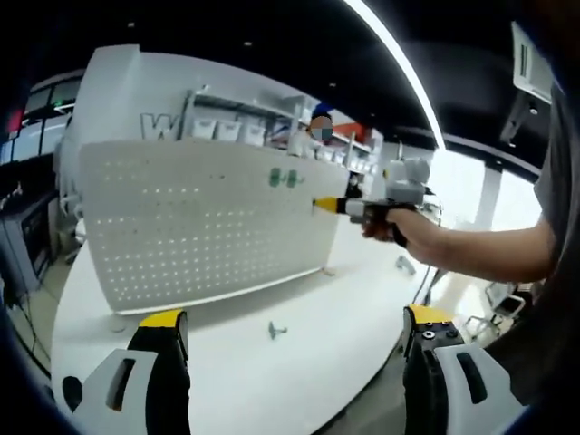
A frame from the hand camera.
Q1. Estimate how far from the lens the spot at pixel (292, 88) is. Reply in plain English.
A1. The camera sees the spot at pixel (292, 88) at a depth of 115.4 in.

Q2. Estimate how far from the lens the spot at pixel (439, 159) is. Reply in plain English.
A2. The camera sees the spot at pixel (439, 159) at a depth of 156.8 in.

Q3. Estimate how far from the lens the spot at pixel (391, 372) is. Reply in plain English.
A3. The camera sees the spot at pixel (391, 372) at a depth of 11.0 in.

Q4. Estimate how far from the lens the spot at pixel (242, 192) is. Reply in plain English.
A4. The camera sees the spot at pixel (242, 192) at a depth of 15.7 in.

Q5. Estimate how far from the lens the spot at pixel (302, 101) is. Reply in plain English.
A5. The camera sees the spot at pixel (302, 101) at a depth of 102.6 in.

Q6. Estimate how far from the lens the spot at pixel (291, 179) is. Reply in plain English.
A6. The camera sees the spot at pixel (291, 179) at a depth of 18.6 in.

